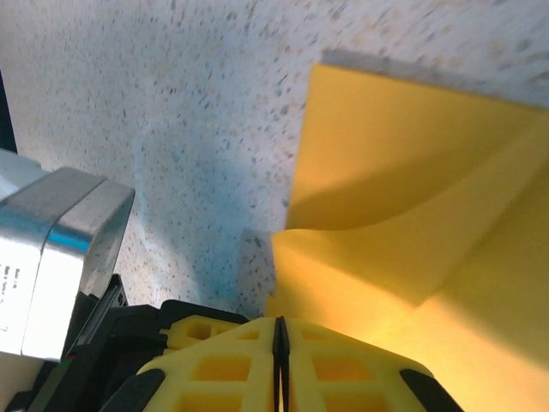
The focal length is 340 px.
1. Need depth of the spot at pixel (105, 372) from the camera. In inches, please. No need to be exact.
Approx. 5 in
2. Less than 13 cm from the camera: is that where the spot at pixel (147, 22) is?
No
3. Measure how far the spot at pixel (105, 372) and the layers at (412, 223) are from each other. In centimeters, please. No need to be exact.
Approx. 11 cm
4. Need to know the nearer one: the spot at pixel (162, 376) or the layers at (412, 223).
The spot at pixel (162, 376)
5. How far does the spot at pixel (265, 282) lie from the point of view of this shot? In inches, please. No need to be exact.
Approx. 6 in
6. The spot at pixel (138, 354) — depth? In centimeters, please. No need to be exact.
Approx. 12 cm
